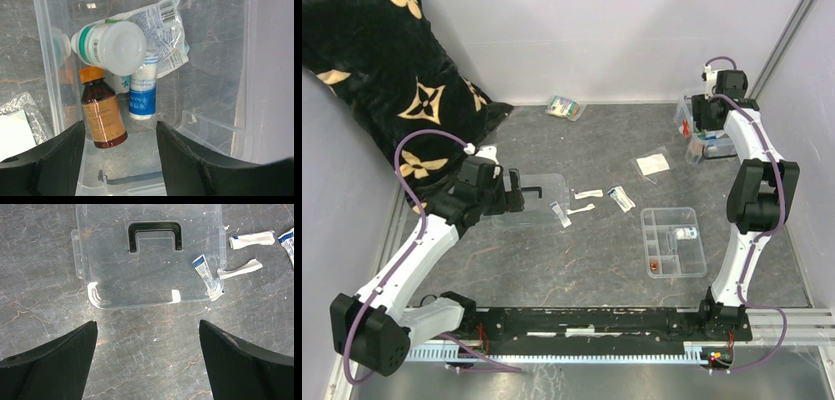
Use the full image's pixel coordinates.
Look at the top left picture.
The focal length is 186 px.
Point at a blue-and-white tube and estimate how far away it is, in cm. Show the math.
Pixel: (143, 92)
Opposite edges: (130, 85), (155, 86)
Apparent size = sqrt((155 - 130)^2 + (86 - 85)^2) = 25 px
True size ≈ 3.1 cm
Depth = focal length * true size / apparent size = 186 * 3.1 / 25 = 23.1 cm
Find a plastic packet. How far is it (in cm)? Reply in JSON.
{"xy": [162, 26], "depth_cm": 23.3}
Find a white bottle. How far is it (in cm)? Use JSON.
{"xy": [112, 46], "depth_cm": 16.1}
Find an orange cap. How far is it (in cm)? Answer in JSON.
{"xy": [91, 74], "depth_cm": 21.0}
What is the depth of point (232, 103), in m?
0.293
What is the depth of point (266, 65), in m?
0.281
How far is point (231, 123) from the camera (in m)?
0.298
